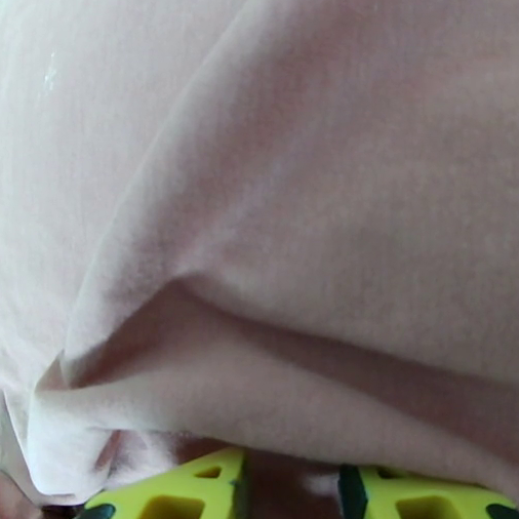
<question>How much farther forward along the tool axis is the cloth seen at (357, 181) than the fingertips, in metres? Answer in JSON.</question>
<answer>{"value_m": 0.021}</answer>
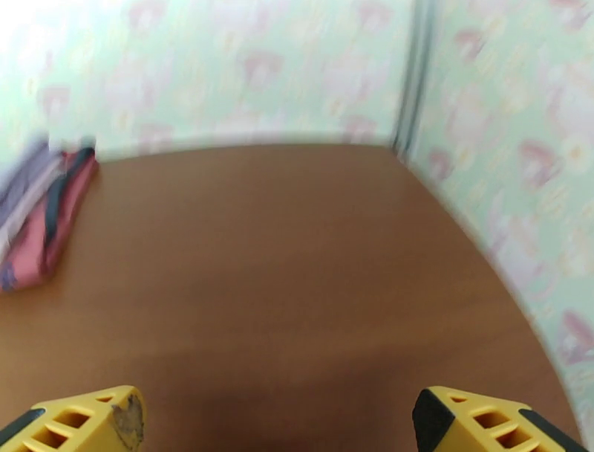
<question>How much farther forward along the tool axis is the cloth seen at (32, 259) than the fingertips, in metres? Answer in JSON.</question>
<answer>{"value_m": 0.106}</answer>
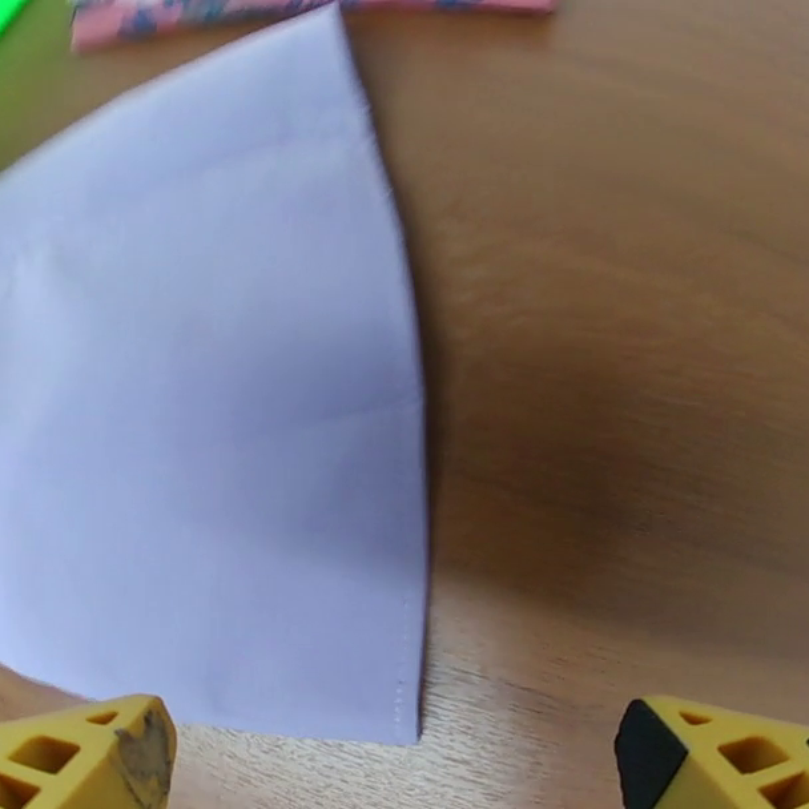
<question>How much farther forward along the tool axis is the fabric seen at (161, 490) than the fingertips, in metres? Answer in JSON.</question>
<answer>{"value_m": 0.114}</answer>
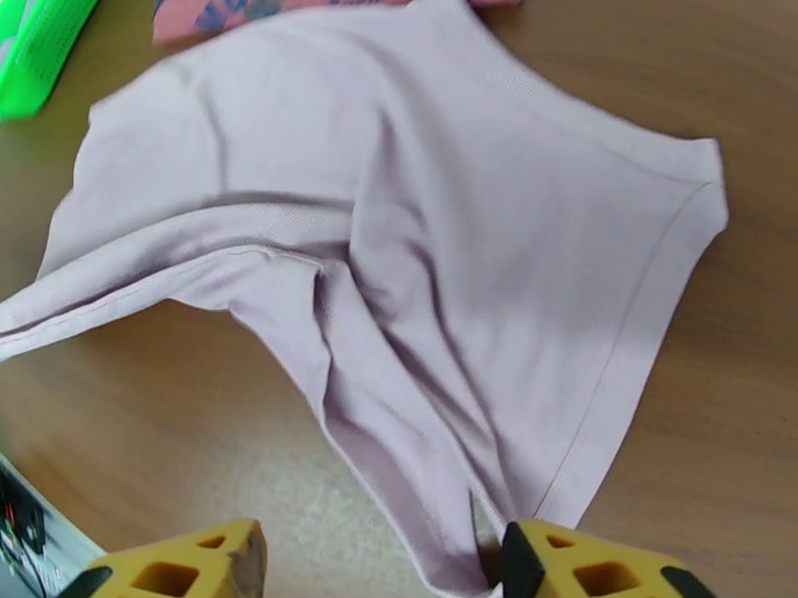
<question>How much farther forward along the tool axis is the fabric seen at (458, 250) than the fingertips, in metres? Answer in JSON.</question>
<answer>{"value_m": 0.176}</answer>
